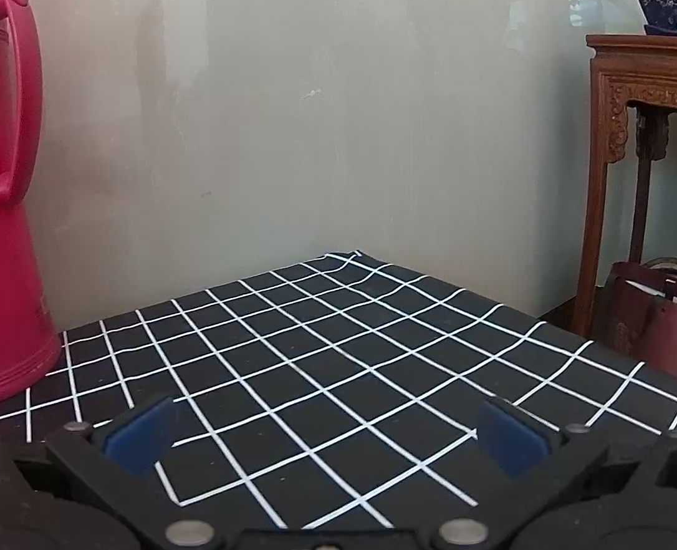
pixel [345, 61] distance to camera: 53.0 cm
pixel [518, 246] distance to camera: 82.2 cm
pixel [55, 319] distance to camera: 39.9 cm
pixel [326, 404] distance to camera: 27.8 cm
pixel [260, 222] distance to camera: 51.4 cm
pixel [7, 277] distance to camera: 28.1 cm
